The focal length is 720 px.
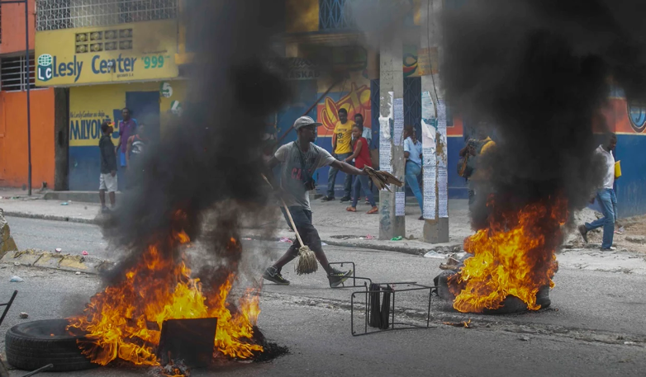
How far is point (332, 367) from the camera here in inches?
181

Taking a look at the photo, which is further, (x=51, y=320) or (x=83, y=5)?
(x=83, y=5)

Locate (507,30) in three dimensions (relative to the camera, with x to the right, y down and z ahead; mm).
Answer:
(1533, -1317, 5941)

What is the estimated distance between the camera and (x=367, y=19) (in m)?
6.20

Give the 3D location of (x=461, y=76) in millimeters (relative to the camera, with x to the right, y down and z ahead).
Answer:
(1284, -1043, 6641)

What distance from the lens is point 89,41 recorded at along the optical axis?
30.5ft

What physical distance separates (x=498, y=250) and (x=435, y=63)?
287 centimetres

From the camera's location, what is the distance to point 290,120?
7.02 m

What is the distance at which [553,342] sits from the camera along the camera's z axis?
205 inches

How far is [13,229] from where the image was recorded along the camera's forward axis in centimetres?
1249

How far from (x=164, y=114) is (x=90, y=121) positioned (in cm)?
1531

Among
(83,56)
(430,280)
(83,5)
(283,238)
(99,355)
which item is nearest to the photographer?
(99,355)

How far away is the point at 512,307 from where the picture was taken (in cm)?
603

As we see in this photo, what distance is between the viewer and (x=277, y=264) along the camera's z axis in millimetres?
7469

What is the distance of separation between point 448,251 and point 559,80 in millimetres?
4514

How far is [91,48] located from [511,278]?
860cm

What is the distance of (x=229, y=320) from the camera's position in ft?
15.6

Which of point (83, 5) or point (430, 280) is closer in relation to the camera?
point (83, 5)

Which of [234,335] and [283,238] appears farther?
[283,238]

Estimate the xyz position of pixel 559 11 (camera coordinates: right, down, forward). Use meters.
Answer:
(1.85, -1.38, 5.60)

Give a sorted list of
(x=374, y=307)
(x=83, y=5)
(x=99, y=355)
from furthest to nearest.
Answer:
(x=83, y=5), (x=374, y=307), (x=99, y=355)

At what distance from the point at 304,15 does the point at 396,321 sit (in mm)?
2576

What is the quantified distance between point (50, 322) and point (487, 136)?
578 centimetres
